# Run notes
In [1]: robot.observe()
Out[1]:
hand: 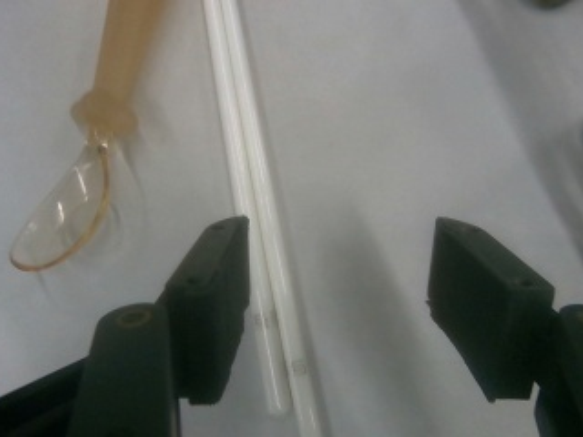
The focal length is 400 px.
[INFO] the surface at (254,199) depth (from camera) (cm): 14.0
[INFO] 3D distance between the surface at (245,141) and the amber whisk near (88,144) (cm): 5.4
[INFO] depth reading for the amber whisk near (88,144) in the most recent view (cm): 14.0
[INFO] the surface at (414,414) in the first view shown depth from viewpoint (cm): 13.6
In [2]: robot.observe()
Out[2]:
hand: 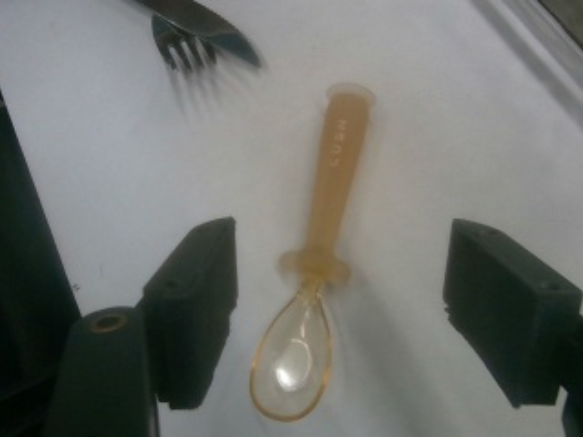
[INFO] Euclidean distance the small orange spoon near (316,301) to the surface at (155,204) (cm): 8.1
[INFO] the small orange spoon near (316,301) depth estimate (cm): 15.1
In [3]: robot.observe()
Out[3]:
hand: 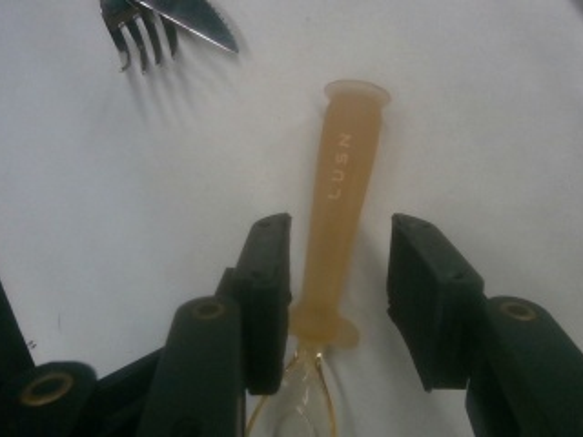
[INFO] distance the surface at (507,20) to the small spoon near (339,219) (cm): 9.1
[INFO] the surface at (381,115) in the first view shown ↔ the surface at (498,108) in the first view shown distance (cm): 4.3
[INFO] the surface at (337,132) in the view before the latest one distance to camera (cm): 15.7
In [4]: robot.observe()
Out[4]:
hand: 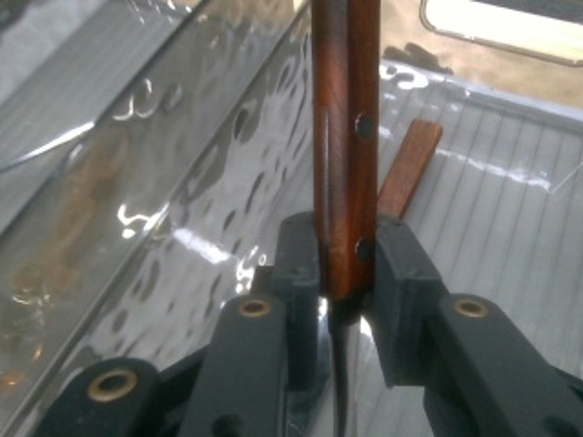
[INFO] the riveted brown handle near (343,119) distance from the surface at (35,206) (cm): 10.0
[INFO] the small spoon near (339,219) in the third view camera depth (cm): 11.7
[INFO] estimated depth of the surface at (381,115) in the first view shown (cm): 14.0
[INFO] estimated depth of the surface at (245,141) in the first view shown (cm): 14.0
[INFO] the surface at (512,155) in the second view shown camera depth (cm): 16.4
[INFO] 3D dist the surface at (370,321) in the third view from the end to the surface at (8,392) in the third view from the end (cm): 18.2
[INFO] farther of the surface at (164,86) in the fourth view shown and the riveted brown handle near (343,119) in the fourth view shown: surface at (164,86) in the fourth view shown
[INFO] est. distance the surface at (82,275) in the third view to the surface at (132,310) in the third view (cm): 2.2
